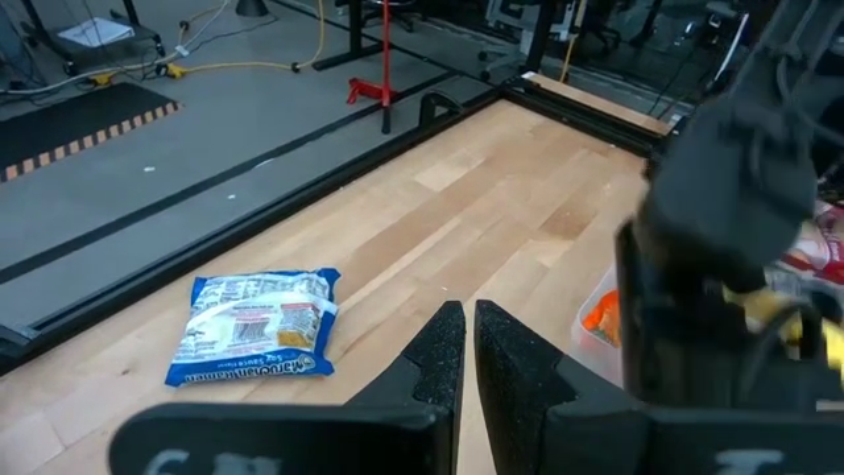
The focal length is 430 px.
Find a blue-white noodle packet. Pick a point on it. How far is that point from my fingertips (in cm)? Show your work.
Where the fingertips would meet: at (465, 316), depth ≈ 11.0 cm
Blue-white noodle packet: at (261, 314), depth ≈ 37.1 cm
Forward = object depth − fingertip depth = 37.1 − 11.0 = 26.1 cm
Right of the fingertips ≈ -15.3 cm
Down from the fingertips ≈ 4.5 cm
Total distance = √(forward² + right² + down²) = √(26.1² + (-15.3)² + 4.5²) = 30.6 cm
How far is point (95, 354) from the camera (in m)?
0.368
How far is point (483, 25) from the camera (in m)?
3.200
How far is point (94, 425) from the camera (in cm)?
32.6
